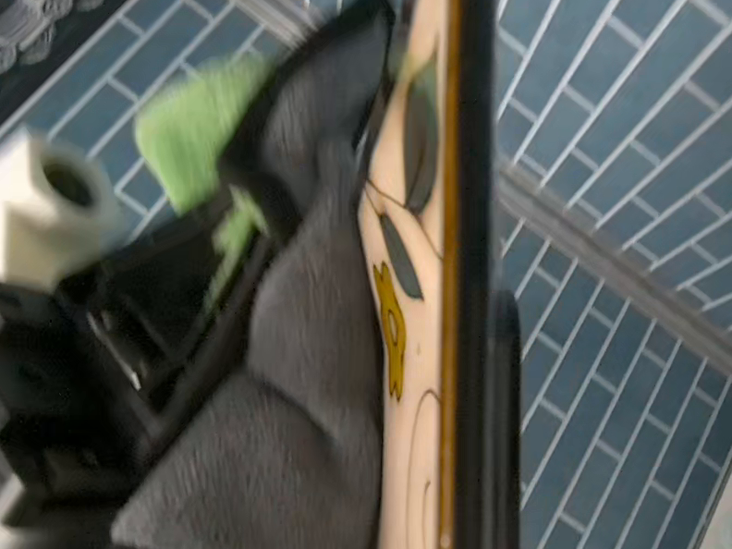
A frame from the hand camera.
Has the spot at (466,266) got more than 20 cm of space between it and the camera? Answer yes or no.

no

Hey, which is nearer the camera, point (55,483) or point (704,401)?

point (55,483)

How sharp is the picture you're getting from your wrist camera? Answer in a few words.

Blurry, especially on the left

Now determine: point (667,546) or point (5,484), which is farther from the camera?

point (667,546)

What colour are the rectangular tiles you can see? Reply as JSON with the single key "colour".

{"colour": "blue"}

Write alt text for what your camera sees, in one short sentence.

A tilted, blurry view of grey fabric beside a leaf-patterned panel, with brick-style tiling behind.

